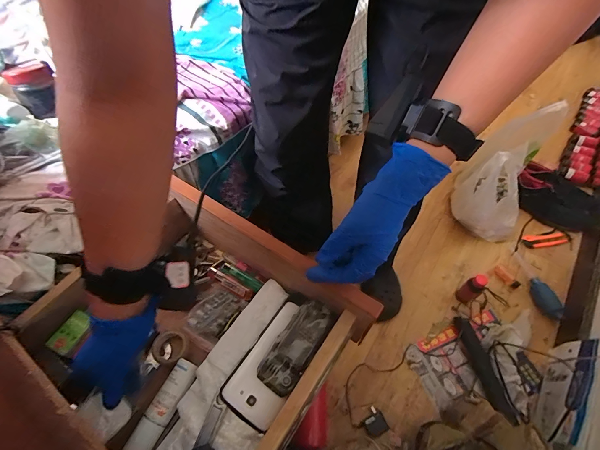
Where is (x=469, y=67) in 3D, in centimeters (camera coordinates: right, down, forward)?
(14.2, -13.2, 25.2)

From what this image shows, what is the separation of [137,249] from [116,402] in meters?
0.216

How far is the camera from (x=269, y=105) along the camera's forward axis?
0.475 meters

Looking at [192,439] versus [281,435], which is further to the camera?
[192,439]

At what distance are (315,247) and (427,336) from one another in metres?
0.381

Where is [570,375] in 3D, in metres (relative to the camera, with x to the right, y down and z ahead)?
(0.584, 0.324, 0.651)

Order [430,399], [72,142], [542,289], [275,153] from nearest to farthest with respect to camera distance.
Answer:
[72,142]
[275,153]
[430,399]
[542,289]

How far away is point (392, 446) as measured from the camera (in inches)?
26.62

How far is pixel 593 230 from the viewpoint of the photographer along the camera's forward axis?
0.892 metres

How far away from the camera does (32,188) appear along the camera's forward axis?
465 mm

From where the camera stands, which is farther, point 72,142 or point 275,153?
point 275,153

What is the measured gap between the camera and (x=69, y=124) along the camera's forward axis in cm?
21.8

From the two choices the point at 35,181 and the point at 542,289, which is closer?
the point at 35,181

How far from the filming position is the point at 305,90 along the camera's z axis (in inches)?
18.45

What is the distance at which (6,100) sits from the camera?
1.728 ft

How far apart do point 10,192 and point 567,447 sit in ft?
3.430

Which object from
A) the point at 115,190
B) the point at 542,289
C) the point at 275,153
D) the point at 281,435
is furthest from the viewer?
the point at 542,289

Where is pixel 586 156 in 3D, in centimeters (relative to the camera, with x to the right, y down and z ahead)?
(102.1, -24.3, 107.3)

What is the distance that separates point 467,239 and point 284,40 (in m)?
0.831

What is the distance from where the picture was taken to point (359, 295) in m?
0.356

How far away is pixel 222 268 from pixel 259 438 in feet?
0.821

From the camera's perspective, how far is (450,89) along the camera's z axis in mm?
266

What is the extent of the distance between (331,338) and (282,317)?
8.9 centimetres
